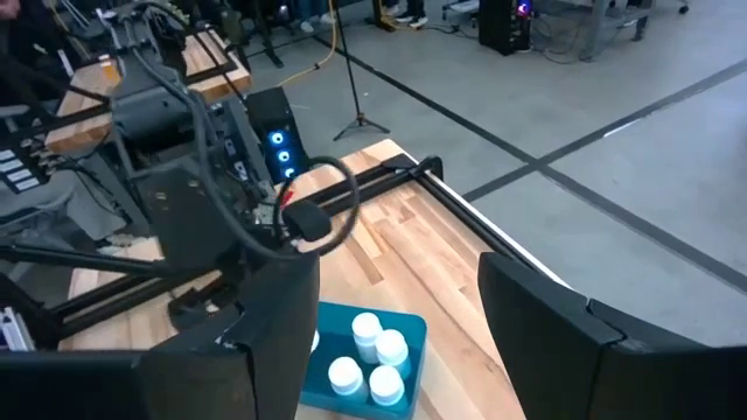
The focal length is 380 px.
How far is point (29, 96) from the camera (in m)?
1.425
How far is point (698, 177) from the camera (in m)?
1.897
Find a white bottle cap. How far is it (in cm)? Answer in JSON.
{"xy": [385, 383], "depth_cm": 43.5}
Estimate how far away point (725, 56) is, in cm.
276.2
